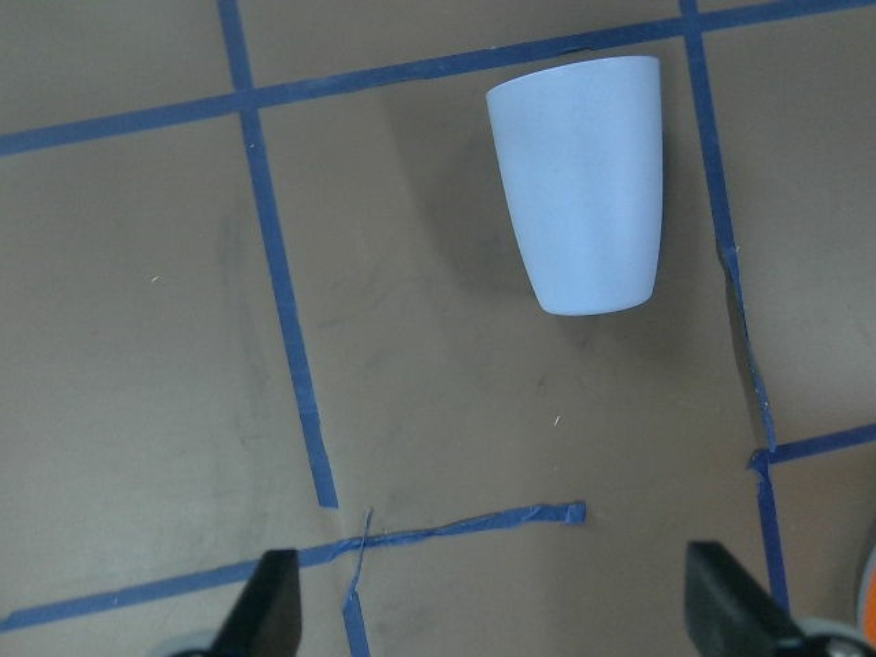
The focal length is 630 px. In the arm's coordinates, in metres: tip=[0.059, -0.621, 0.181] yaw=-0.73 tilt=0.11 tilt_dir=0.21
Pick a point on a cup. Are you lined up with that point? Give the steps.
Cup: at (576, 126)
Where the gripper would land: (444, 434)
Offset right in the picture ≈ 0.055 m
Offset up in the picture ≈ 0.144 m
Picture right, in the arm's axes = (cos(yaw), sin(yaw)) = (cos(-0.73), sin(-0.73)) = (0.745, -0.667)
Picture up, in the arm's axes = (-sin(yaw), cos(yaw)) = (0.667, 0.745)
Move = offset right × picture right + offset up × picture up = 0.055 × (0.745, -0.667) + 0.144 × (0.667, 0.745) = (0.137, 0.071) m
Goal = tip + move = (0.059, -0.621) + (0.137, 0.071) = (0.196, -0.550) m
Distance to move = √(0.137² + 0.071²) = 0.154 m
Lined up (within 0.02 m)? 0.154 ≥ 0.02, so no
